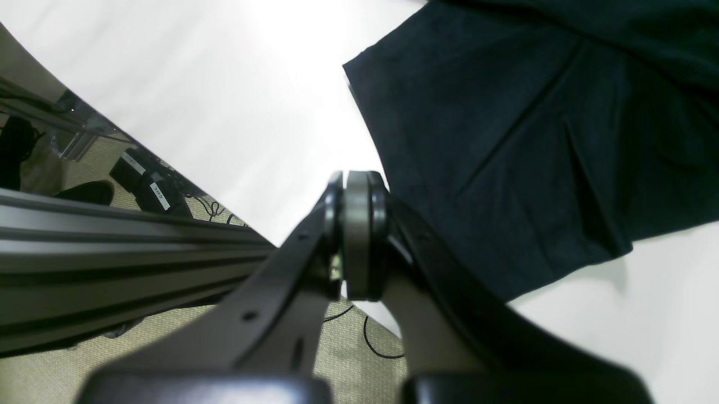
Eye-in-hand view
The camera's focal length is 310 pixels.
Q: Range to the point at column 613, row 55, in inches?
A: 6.7 in.
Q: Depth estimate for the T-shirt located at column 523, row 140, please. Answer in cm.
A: 17.2 cm.
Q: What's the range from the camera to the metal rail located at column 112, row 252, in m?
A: 0.181 m.
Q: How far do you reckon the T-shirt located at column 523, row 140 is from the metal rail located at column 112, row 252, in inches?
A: 9.7 in.
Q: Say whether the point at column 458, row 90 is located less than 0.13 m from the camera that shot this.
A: No.
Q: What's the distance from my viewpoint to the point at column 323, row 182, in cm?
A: 18.1 cm.
